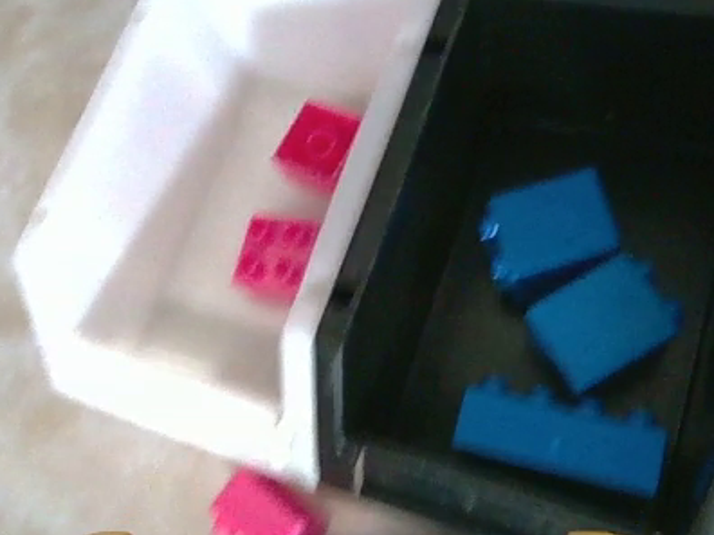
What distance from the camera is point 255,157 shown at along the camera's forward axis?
1.097 feet

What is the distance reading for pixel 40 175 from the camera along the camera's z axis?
0.370m

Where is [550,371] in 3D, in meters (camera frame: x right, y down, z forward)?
(0.071, 0.039, 0.261)

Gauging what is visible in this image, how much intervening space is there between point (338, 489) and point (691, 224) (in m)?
0.163

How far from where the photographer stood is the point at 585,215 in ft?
0.815

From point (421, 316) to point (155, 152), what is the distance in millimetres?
130

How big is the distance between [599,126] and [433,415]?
5.21 inches

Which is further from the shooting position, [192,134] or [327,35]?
[192,134]

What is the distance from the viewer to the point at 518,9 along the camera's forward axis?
241 mm

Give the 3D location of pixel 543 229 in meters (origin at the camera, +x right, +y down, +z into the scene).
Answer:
(0.065, -0.013, 0.250)

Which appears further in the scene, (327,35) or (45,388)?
(45,388)

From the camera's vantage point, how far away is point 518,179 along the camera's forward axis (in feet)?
0.963

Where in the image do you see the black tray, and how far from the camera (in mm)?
(383,267), 220 mm

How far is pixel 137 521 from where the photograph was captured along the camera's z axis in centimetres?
28.7

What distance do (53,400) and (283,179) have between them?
0.146m

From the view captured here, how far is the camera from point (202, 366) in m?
0.303

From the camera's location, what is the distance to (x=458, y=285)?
0.931 feet

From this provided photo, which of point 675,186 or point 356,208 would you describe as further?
point 675,186
